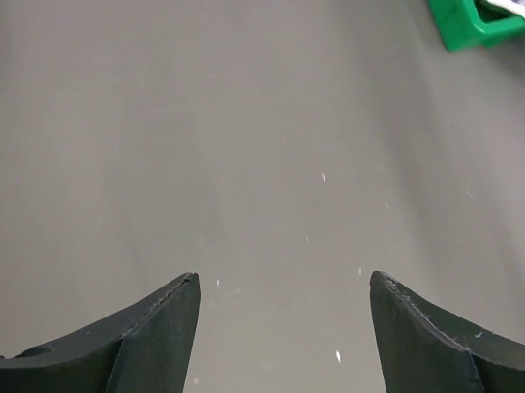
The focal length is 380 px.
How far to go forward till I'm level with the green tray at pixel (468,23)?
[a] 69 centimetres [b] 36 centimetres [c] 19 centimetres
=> [b]
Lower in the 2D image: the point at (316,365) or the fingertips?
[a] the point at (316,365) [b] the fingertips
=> [a]
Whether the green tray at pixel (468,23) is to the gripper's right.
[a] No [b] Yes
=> [b]
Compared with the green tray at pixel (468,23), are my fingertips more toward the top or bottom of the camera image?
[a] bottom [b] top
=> [a]
